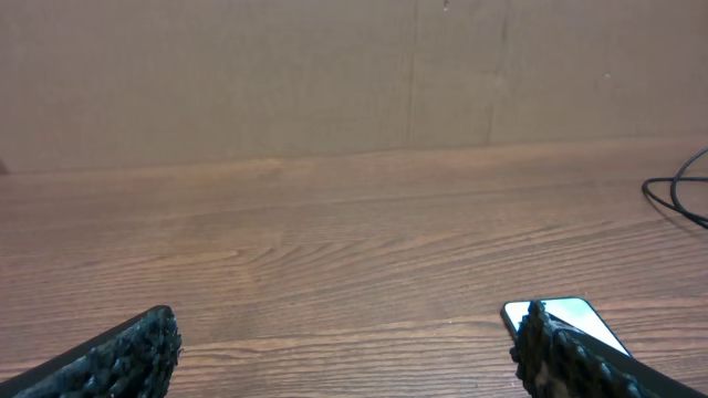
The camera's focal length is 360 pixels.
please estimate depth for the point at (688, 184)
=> roughly 499 millimeters
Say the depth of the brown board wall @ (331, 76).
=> roughly 564 millimeters
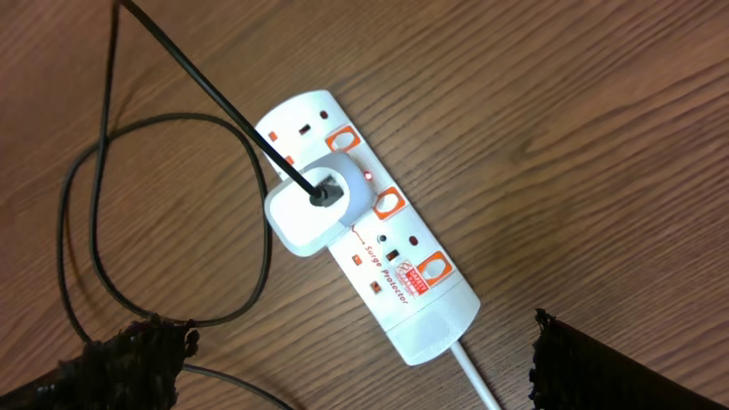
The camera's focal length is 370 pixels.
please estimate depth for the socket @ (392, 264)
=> roughly 249 millimeters
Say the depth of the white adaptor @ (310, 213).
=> roughly 227 millimeters
